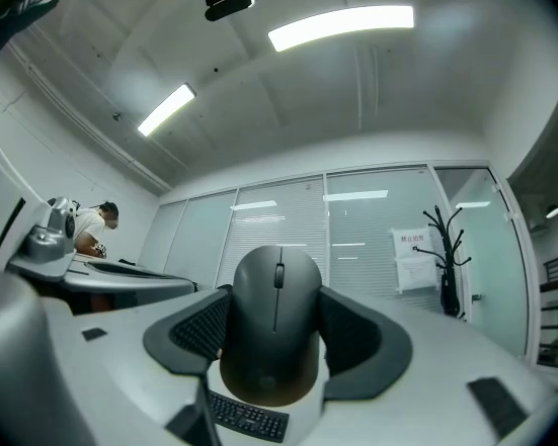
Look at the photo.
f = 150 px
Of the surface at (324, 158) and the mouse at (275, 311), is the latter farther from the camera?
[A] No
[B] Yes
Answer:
[A]
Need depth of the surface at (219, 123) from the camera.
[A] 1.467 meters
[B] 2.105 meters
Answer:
[B]
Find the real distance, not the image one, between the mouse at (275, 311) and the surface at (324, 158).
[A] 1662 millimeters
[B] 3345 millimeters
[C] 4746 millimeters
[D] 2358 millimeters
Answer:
[A]
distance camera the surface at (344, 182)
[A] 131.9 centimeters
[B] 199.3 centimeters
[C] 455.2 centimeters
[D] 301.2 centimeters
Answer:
[A]
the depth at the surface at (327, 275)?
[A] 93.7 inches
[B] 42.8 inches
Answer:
[B]
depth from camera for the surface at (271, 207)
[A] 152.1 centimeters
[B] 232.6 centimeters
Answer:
[A]
